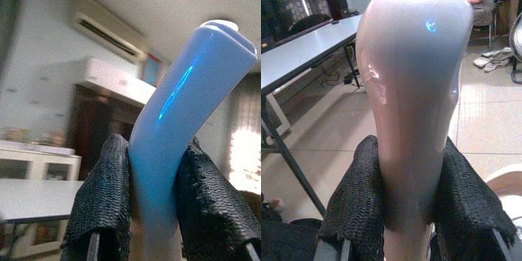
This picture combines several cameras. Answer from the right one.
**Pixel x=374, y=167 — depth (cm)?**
7.0

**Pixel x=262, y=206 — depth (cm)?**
99.9

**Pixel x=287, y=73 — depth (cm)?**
74.4

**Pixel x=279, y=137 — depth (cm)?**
73.9

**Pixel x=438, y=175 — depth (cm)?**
6.9

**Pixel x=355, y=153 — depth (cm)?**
8.0

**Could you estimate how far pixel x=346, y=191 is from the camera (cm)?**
6.3

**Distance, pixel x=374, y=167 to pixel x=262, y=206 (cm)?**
115.0

